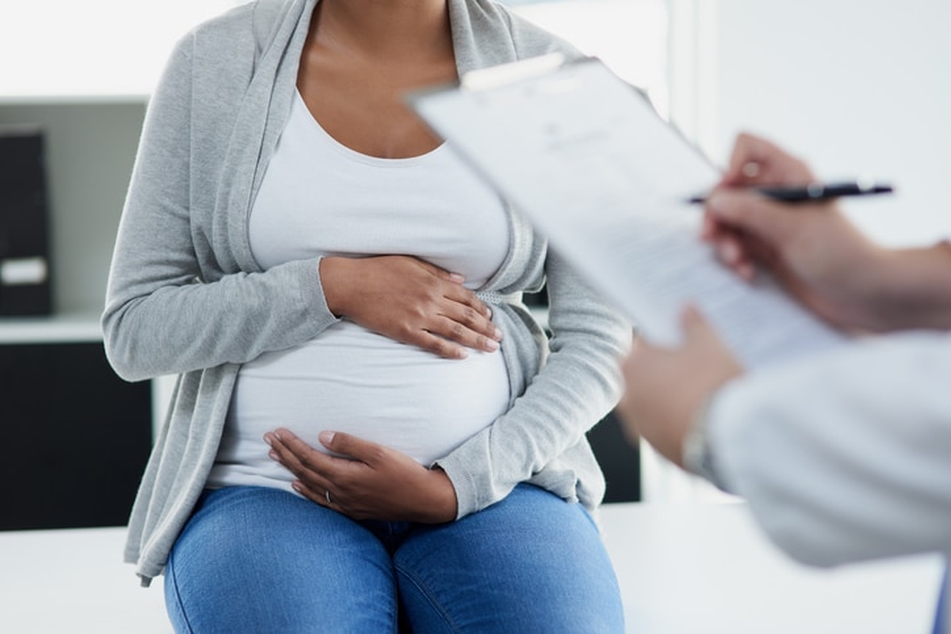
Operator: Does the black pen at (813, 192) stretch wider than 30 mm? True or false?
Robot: False.
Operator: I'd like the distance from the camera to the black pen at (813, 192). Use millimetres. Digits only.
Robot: 1153
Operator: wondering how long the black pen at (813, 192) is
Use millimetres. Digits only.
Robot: 131
